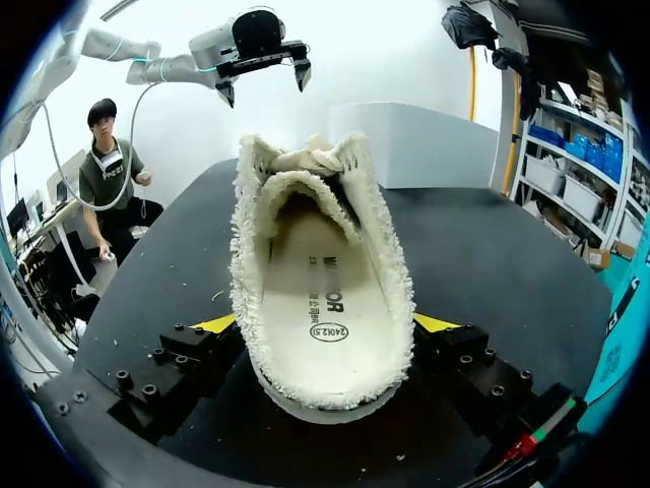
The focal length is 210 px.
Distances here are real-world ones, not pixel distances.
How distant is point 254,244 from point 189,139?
1600 millimetres

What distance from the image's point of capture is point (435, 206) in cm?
27.7

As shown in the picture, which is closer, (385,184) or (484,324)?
(484,324)

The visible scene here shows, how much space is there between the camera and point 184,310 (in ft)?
0.42

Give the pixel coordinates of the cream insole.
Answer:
(325, 296)

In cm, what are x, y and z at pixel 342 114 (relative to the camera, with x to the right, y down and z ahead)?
(3.9, -30.3, 44.7)

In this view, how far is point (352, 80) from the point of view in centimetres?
115.7

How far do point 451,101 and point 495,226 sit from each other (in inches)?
66.50

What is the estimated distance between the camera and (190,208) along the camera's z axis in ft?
0.93

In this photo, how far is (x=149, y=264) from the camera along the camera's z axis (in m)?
0.17

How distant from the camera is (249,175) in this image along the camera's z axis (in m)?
0.10

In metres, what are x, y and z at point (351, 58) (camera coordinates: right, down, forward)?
(0.175, -1.253, 1.063)

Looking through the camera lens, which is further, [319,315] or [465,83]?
[465,83]

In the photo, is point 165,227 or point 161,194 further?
point 161,194

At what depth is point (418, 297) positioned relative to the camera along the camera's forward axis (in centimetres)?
14.2

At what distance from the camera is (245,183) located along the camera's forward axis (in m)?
0.10

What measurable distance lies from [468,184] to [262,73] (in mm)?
1396

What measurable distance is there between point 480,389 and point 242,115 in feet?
5.13
